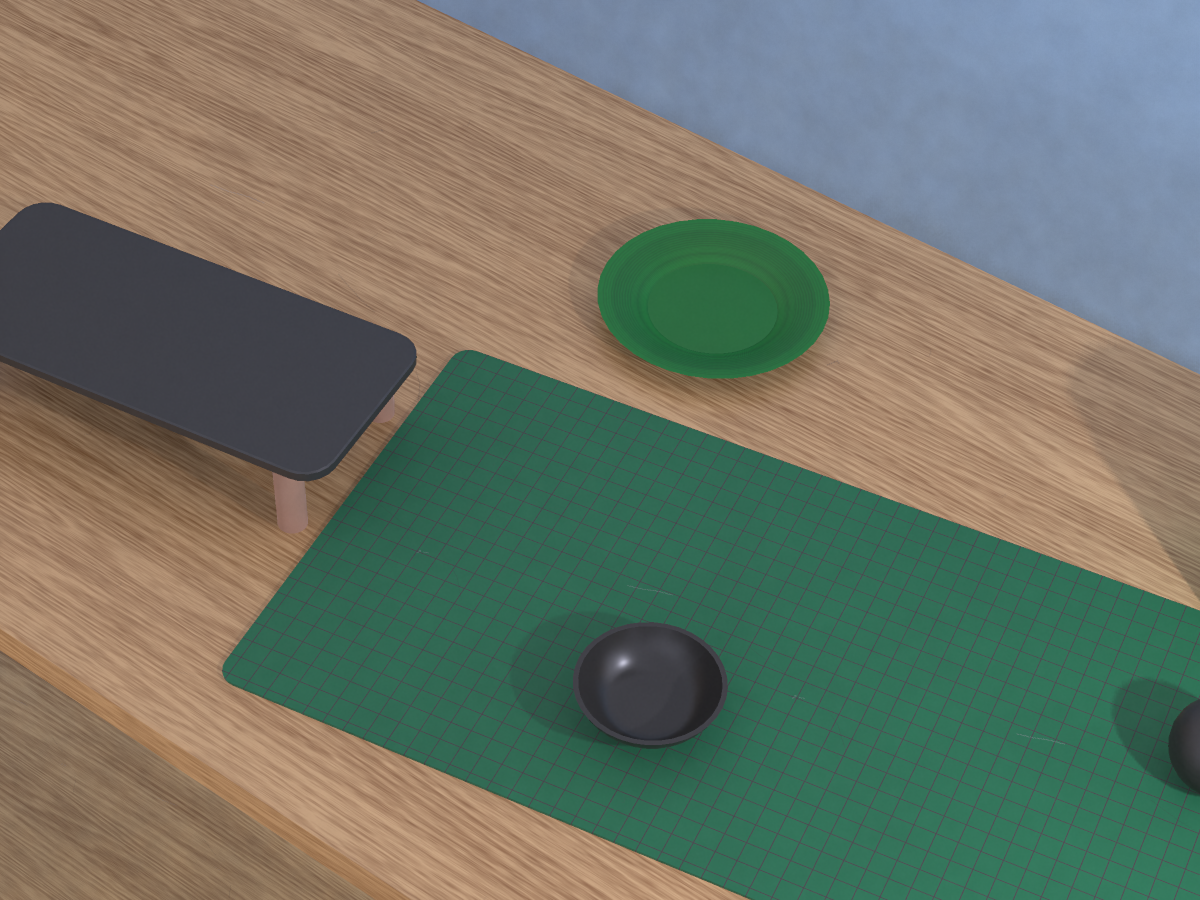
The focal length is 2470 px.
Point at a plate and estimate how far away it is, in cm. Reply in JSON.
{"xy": [713, 298], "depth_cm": 162.7}
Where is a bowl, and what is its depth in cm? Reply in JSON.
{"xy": [650, 684], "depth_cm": 140.3}
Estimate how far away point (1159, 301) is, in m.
1.970
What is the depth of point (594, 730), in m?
1.384
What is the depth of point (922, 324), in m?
1.621
